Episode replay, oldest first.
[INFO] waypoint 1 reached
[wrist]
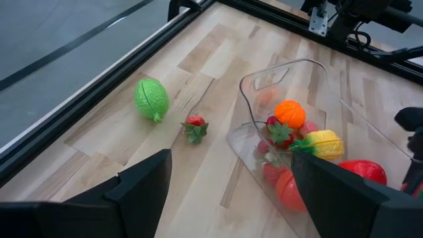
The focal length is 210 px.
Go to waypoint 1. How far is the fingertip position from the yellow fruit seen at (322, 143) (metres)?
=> 0.253
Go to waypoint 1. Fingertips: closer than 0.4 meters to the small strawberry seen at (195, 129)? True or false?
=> true
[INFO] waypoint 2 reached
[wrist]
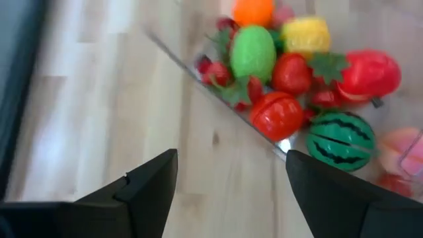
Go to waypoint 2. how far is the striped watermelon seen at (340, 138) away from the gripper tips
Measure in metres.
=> 0.148
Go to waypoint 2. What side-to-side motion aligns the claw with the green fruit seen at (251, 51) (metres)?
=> 0.031 right
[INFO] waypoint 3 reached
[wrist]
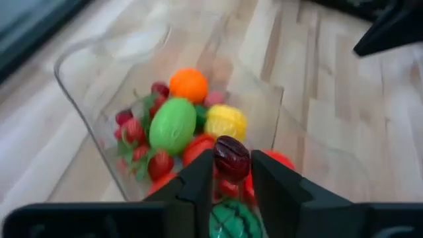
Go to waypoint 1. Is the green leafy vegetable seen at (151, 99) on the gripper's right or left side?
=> left
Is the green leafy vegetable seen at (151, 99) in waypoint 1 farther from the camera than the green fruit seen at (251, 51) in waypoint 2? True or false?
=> true
